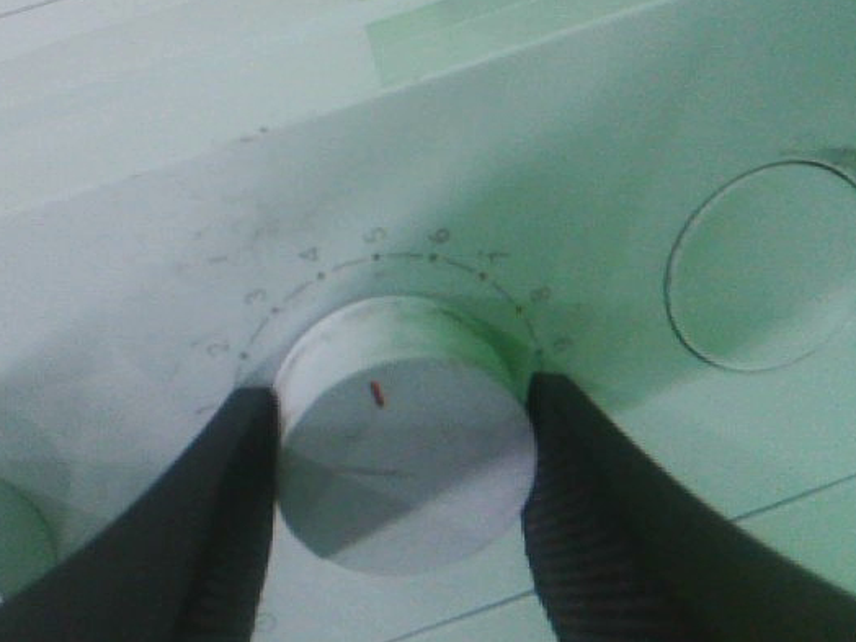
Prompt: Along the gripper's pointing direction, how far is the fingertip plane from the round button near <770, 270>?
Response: 0.013 m more.

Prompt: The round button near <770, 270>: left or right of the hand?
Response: right

